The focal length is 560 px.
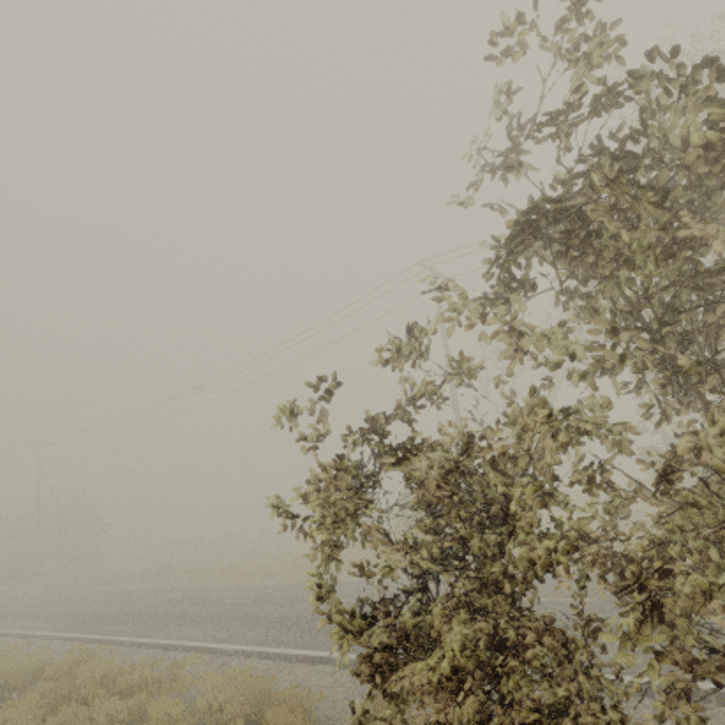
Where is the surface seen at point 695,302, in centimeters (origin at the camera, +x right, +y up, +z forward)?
(245, 40, 446)

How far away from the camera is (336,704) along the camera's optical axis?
25.0ft

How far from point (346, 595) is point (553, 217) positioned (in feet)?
43.5

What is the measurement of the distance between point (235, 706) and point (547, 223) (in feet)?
23.8

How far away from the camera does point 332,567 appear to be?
21.8m

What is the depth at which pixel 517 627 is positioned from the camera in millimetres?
3957

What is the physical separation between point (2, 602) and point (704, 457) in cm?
3457

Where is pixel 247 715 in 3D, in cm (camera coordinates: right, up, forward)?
(-165, -509, 747)

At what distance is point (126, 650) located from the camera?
42.6 feet

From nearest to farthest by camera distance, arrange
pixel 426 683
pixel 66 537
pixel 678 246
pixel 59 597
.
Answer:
pixel 426 683 < pixel 678 246 < pixel 59 597 < pixel 66 537

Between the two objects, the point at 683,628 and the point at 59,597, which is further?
the point at 59,597

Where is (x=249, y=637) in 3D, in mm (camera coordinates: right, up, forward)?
(-2530, -6161, 11772)

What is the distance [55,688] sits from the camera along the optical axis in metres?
8.94

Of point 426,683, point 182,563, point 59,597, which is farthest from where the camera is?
point 182,563

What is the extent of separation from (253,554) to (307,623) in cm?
2211

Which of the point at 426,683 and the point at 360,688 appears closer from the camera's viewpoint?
the point at 426,683

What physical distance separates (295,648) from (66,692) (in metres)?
4.18

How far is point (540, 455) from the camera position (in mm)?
3557

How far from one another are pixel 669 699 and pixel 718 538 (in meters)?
1.35

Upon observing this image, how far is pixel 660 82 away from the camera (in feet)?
12.4

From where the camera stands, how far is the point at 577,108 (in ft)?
13.8

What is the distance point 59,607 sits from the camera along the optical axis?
21.7 m

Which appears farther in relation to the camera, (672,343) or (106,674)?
(106,674)
